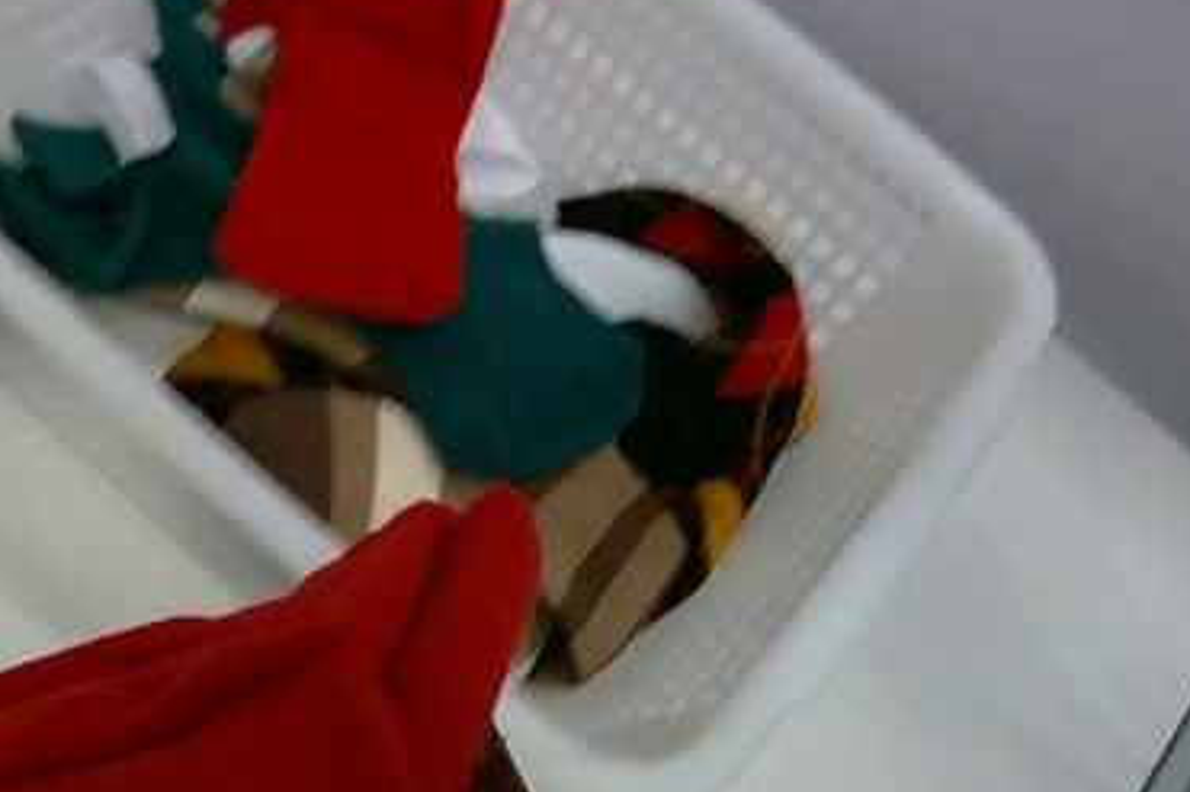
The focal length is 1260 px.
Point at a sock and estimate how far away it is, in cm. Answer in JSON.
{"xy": [338, 219], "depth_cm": 38.3}
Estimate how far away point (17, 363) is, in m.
0.423
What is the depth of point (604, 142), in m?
0.474
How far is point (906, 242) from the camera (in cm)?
43.1
